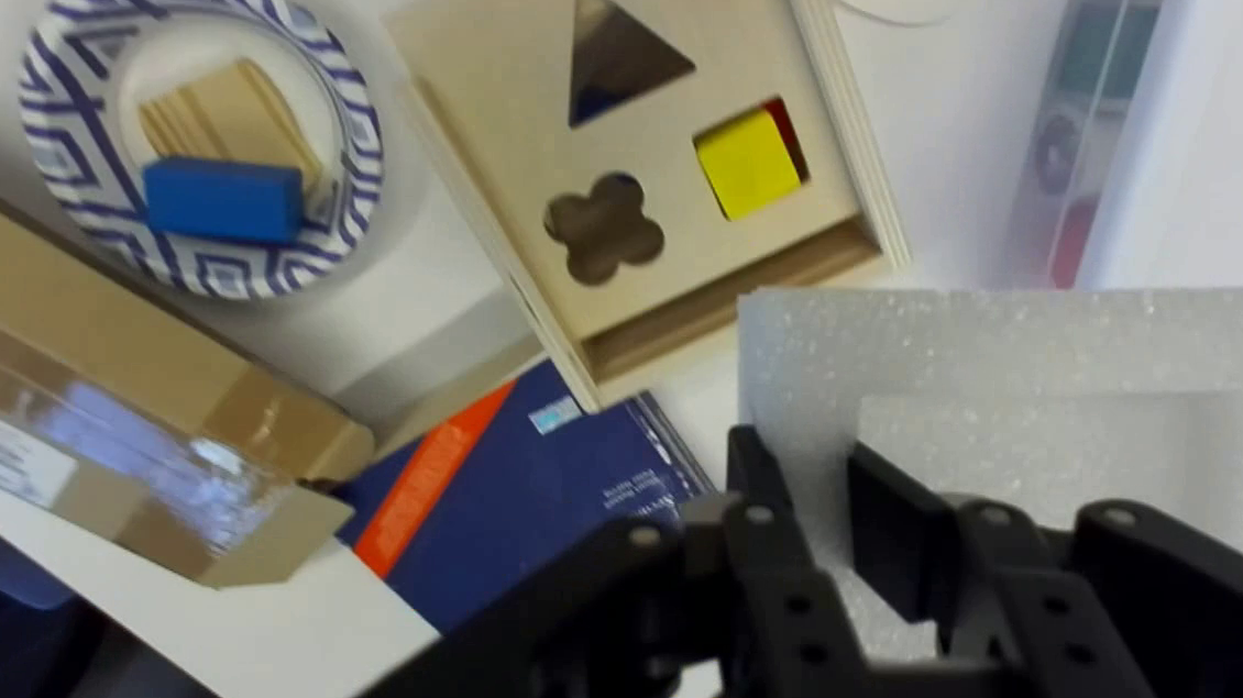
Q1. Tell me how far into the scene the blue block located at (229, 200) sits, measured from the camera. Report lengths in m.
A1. 0.364 metres

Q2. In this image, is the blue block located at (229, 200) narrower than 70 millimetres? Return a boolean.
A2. True

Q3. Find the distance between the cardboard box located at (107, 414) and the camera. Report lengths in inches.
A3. 14.5 inches

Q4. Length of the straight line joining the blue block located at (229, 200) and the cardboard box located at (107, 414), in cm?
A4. 11.3 centimetres

